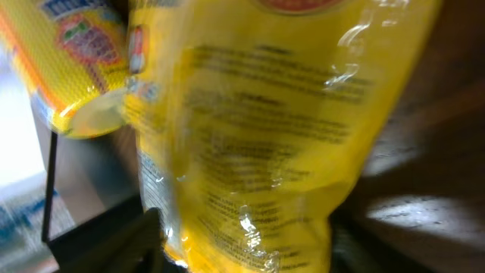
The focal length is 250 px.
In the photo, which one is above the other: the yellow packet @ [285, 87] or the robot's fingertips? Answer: the yellow packet @ [285, 87]
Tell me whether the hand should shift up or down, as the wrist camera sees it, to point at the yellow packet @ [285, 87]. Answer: up
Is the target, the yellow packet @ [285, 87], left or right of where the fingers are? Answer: right
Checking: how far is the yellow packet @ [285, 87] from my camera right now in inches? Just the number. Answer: 2
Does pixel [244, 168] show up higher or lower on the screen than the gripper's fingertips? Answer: higher
